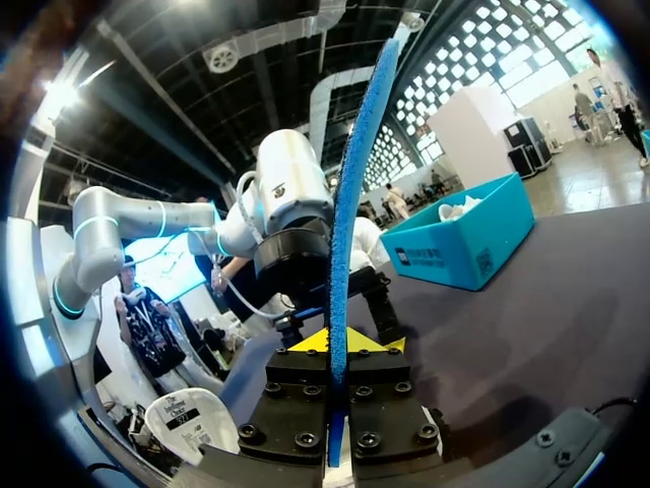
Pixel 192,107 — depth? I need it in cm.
327 centimeters
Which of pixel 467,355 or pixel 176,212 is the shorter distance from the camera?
Pixel 467,355
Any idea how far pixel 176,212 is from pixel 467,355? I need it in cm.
70 centimeters
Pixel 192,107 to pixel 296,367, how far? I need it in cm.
579 centimeters
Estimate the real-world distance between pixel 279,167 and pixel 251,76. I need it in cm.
540 centimeters
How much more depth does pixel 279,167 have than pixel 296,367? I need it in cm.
19 centimeters
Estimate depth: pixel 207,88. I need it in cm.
308 centimeters
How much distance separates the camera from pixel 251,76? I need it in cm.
343 centimeters
